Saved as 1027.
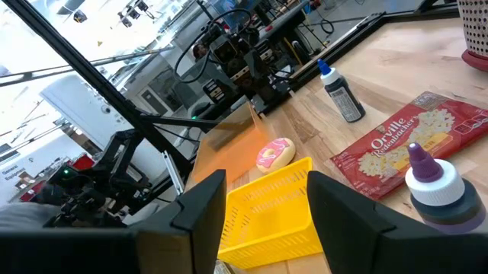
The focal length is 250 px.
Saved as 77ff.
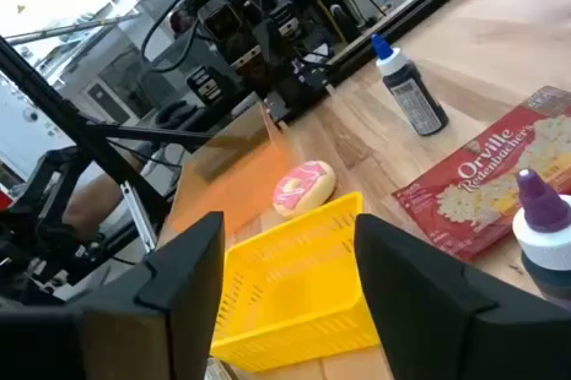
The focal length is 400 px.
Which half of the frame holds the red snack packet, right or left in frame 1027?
right
